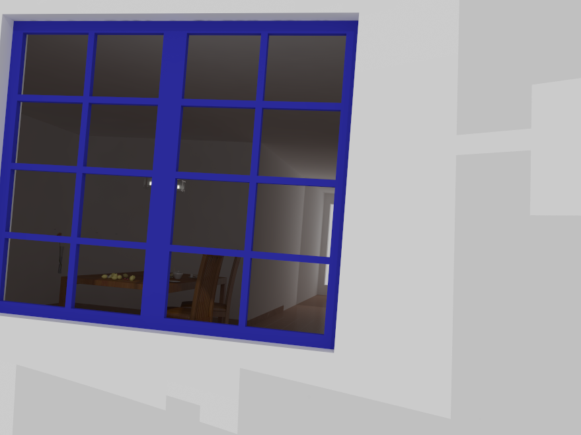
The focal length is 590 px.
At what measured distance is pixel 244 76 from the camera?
482 cm

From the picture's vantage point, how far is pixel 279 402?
96.4 inches

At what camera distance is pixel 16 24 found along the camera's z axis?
289 centimetres

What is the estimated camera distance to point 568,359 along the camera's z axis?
225 cm

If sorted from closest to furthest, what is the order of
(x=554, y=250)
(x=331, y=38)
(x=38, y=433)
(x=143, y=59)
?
1. (x=554, y=250)
2. (x=38, y=433)
3. (x=331, y=38)
4. (x=143, y=59)

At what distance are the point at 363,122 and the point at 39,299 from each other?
6.55m

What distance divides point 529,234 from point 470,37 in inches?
32.5

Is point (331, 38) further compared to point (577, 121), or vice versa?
point (331, 38)

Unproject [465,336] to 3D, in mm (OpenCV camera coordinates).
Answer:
(696, 473, 2327)

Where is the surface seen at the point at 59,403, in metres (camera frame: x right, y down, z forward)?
(-1.05, 0.85, 2.63)

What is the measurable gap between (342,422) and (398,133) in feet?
3.98

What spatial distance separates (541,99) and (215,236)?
6.03 m

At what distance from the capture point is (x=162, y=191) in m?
2.69

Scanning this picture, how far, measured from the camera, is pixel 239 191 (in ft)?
26.1

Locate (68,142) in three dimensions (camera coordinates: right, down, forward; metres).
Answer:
(-3.09, -1.04, 8.15)

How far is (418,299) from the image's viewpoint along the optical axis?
237 cm

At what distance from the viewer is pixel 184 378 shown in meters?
2.53

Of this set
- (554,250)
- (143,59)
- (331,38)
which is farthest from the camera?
(143,59)

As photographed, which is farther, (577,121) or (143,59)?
(143,59)

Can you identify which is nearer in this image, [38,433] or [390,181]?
[390,181]

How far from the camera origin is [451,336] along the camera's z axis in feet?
7.67

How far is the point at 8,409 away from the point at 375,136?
6.81 ft

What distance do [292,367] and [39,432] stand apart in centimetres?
122
